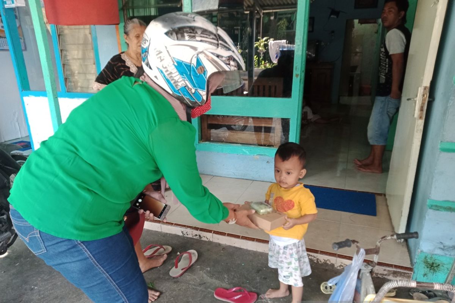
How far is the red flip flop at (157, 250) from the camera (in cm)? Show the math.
Endpoints: (143, 252), (171, 246)
Real span ≈ 24.9 cm
Span in pixels = sqrt((171 - 143)^2 + (252 - 246)^2) = 29 px
Focal length ≈ 300 px
Depth = focal length * real span / span in pixels = 300 * 24.9 / 29 = 257.6 cm
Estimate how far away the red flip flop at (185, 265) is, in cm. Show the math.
Endpoints: (170, 275), (195, 250)
Real span ≈ 29.5 cm
Span in pixels = sqrt((195 - 170)^2 + (275 - 250)^2) = 35 px
Depth = focal length * real span / span in pixels = 300 * 29.5 / 35 = 252.9 cm
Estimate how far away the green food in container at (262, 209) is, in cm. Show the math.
Endpoints: (251, 208), (272, 208)
Real span ≈ 12.1 cm
Span in pixels = 272 - 251 = 21 px
Depth = focal length * real span / span in pixels = 300 * 12.1 / 21 = 172.9 cm
